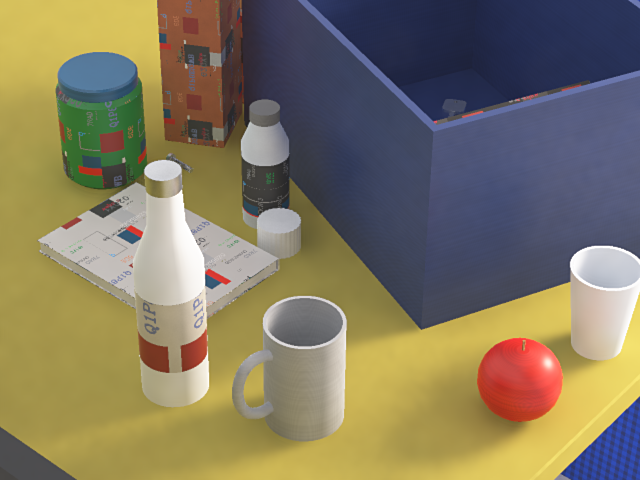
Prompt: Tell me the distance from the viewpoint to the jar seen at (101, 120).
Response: 1.59 m

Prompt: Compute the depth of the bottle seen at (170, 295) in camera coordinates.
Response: 1.31 m

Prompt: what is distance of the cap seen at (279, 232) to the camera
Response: 1.54 m

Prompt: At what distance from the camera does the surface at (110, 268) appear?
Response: 1.52 m

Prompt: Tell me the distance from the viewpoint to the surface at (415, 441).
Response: 1.35 m

